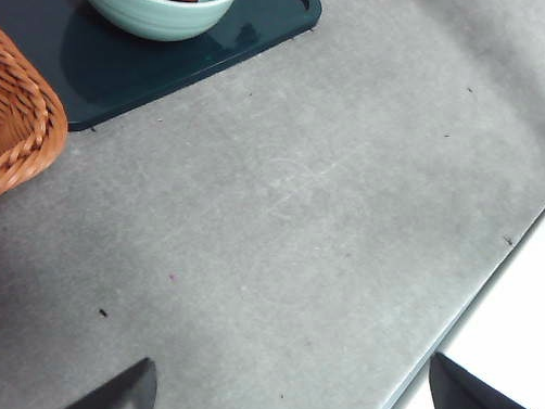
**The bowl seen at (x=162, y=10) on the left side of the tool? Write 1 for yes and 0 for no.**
1

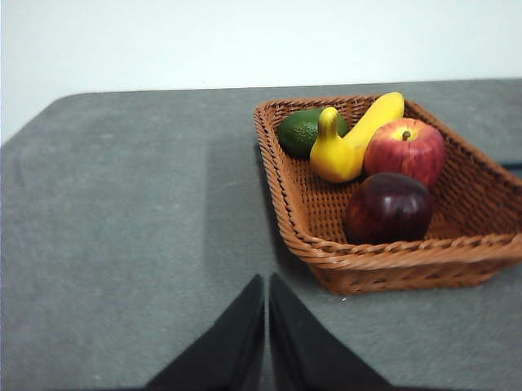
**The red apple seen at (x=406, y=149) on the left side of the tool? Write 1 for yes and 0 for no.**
0

